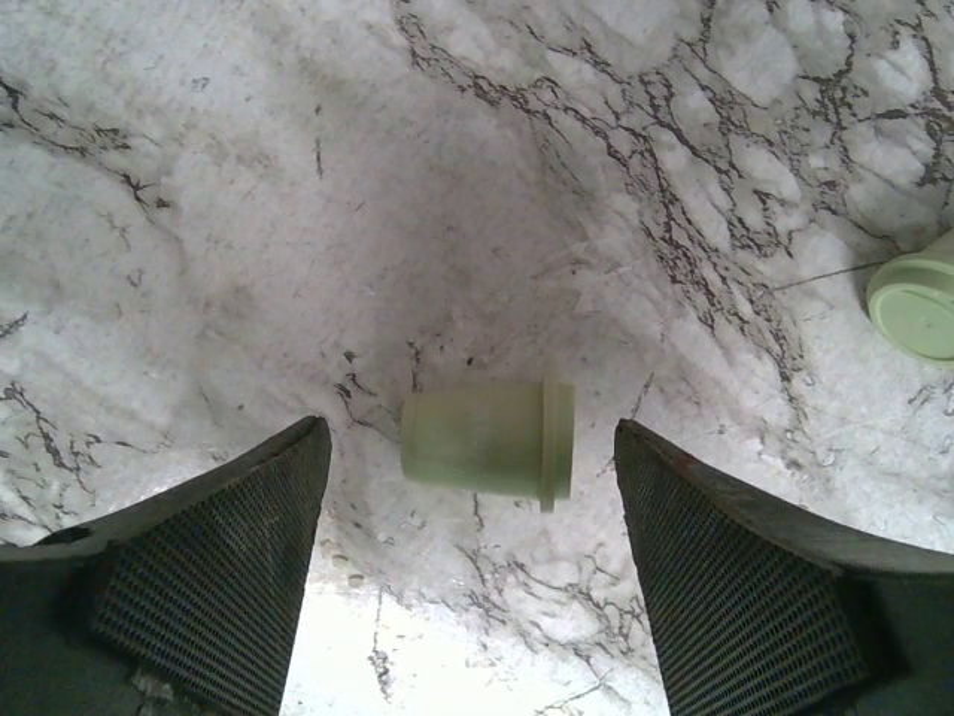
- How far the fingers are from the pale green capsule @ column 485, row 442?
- 0.5 in
